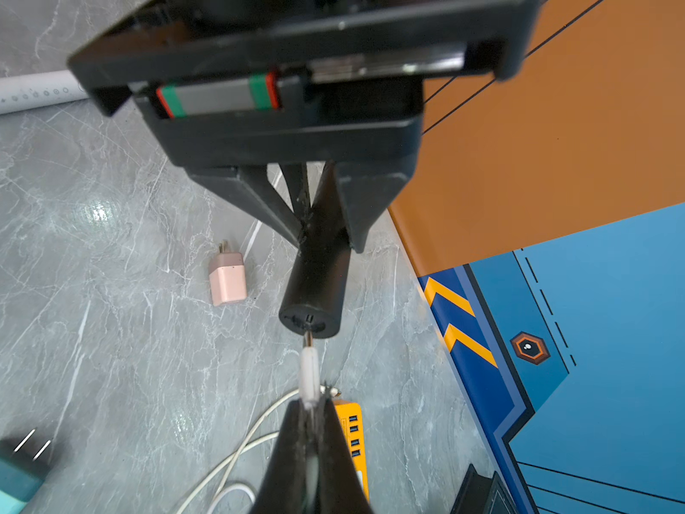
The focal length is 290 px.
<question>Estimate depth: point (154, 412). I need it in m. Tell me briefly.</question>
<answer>Point (154, 412) sits 0.239 meters from the camera.</answer>
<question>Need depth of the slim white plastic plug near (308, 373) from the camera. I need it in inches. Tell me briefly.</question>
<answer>The slim white plastic plug near (308, 373) sits 3.7 inches from the camera.</answer>
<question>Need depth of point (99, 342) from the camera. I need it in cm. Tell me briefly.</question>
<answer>Point (99, 342) sits 22.5 centimeters from the camera.</answer>
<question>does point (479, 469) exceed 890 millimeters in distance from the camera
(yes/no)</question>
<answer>no</answer>
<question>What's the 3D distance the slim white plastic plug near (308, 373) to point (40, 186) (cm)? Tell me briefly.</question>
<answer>The Euclidean distance from the slim white plastic plug near (308, 373) to point (40, 186) measures 30.1 centimeters.</answer>
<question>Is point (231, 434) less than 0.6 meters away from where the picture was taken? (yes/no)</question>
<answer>yes</answer>
